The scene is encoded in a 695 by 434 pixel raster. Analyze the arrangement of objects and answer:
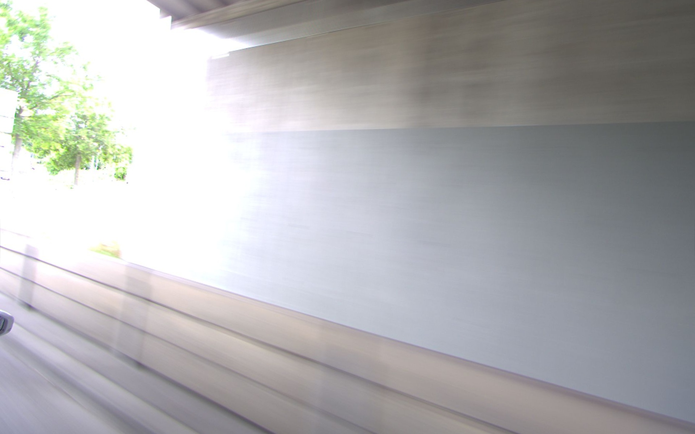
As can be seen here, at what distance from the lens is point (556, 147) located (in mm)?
3667

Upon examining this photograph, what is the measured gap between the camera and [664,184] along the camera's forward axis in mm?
3215

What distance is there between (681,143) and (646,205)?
0.59m

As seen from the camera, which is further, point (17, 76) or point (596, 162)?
point (17, 76)

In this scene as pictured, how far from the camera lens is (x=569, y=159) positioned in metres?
3.58

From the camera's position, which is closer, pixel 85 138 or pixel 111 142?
pixel 85 138

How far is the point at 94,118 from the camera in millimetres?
28181

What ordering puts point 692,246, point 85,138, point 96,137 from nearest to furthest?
point 692,246 → point 85,138 → point 96,137

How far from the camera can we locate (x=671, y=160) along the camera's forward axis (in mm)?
3200

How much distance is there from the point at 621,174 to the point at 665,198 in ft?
1.29

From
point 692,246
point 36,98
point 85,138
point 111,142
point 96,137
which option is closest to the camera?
point 692,246

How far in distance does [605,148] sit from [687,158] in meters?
0.61

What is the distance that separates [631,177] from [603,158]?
0.95 ft

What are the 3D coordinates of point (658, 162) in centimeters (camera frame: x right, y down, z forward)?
(282, -56, 325)

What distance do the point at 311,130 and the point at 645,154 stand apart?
387cm

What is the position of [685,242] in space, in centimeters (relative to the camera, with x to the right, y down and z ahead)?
(294, 13, 312)

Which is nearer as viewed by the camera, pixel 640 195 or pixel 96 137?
pixel 640 195

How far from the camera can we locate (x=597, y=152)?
349 cm

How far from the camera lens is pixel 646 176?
10.7ft

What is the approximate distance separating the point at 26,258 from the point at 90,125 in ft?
98.3

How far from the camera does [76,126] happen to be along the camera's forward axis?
28.9 meters

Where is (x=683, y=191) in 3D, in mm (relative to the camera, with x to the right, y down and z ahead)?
(2947, -300, 3148)

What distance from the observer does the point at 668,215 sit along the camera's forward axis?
10.4ft
